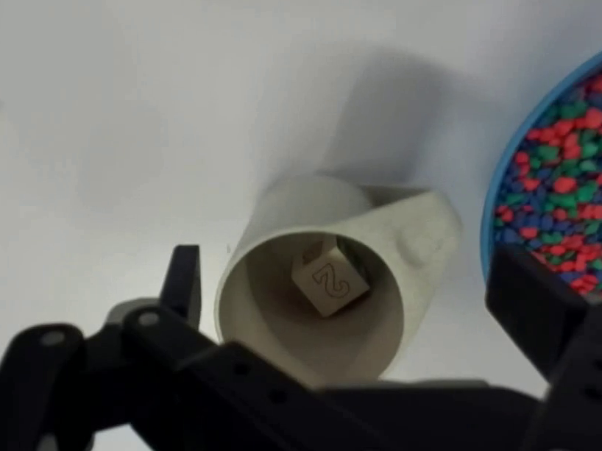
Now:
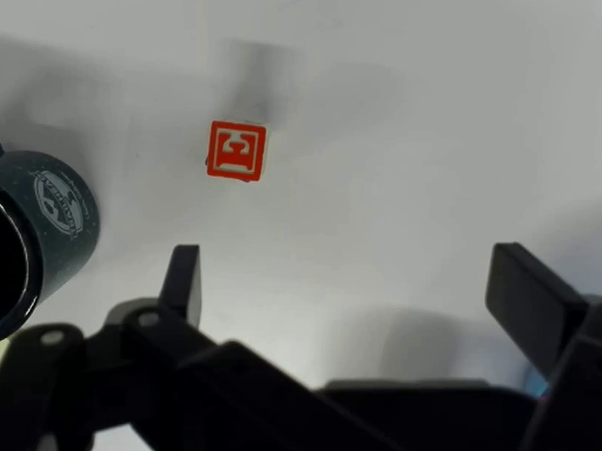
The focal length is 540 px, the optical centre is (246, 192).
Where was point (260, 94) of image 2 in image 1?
out of view
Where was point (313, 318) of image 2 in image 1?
[266, 49]
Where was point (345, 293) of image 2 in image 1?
[310, 19]
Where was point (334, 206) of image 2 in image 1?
out of view
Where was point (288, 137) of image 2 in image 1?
out of view
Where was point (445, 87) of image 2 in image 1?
out of view
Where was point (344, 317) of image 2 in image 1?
[304, 51]
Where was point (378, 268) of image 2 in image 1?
out of view
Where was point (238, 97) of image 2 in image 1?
out of view
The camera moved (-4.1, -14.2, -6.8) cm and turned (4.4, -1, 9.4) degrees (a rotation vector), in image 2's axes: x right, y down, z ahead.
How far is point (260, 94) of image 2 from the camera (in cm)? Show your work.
In image 1: out of view, so can't triangulate
Depth by eye ~ 33.9 cm
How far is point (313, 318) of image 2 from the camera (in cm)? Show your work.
In image 1: (266, 49)
Lens distortion: small
Without the rotation = (266, 49) rotated by (-4.4, 1, -9.4) degrees = (255, 90)
Parallax in y = 90 - 318 = -228 px
Pixels from centre = 90 - 192 = -102 px
Depth = (focal length * move down - pixels from centre * move ahead) / parallax = (540 * (-14.2) - (-102) * (-6.8)) / (-228) = (-7668 - 693.6) / (-228) = -8361.6 / (-228) = 36.7 cm
